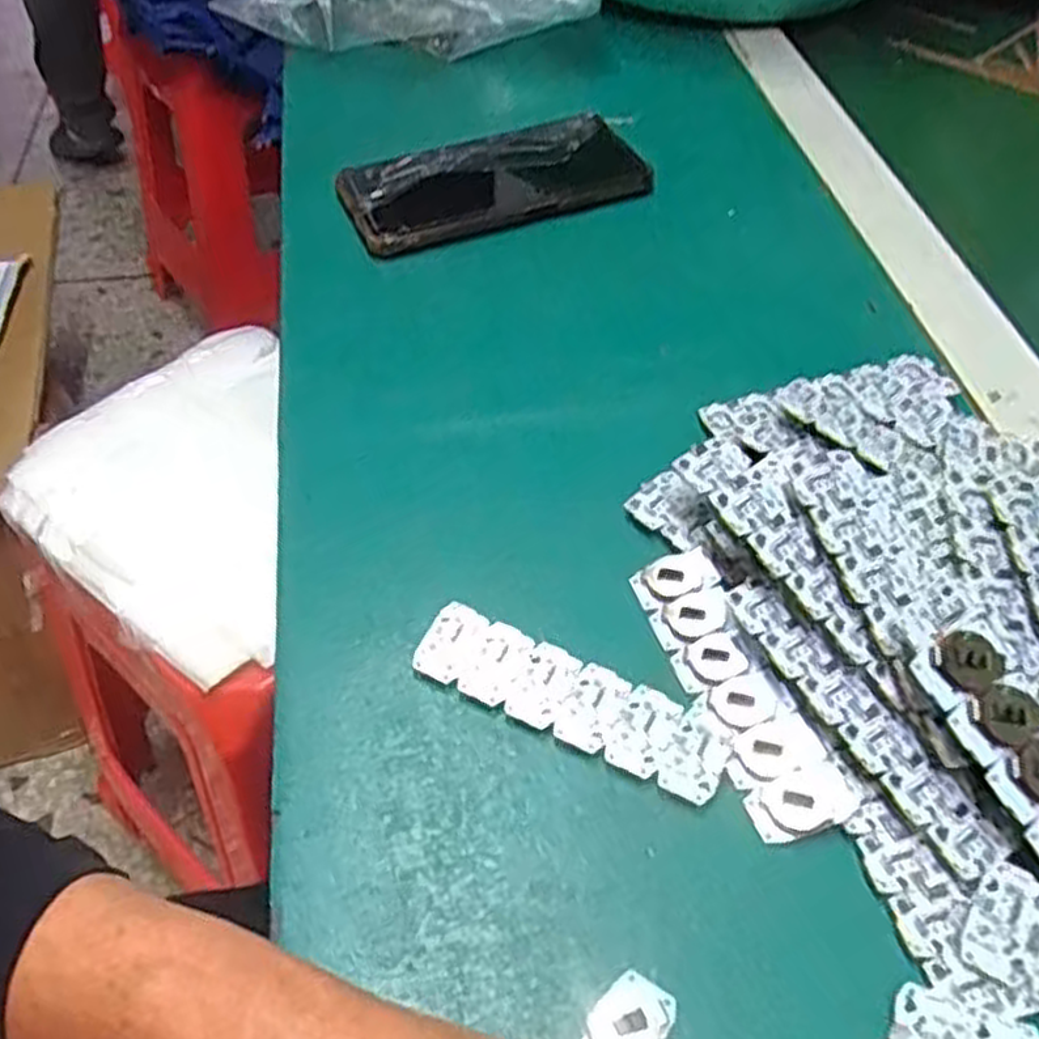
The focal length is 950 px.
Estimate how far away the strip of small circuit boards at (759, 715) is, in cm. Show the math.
Edges: (649, 565), (821, 833)
Real size ~ 10.8 cm
Size in pixels = sqrt((821 - 649)**2 + (833 - 565)**2) = 318 px
Distance = focal length * real size / size in pixels = 950 * 10.8 / 318 = 32.3 cm
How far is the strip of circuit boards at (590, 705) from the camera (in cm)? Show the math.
Edges: (426, 630), (726, 771)
Real size ~ 11.2 cm
Size in pixels = sqrt((726 - 426)**2 + (771 - 630)**2) = 331 px
Distance = focal length * real size / size in pixels = 950 * 11.2 / 331 = 32.1 cm
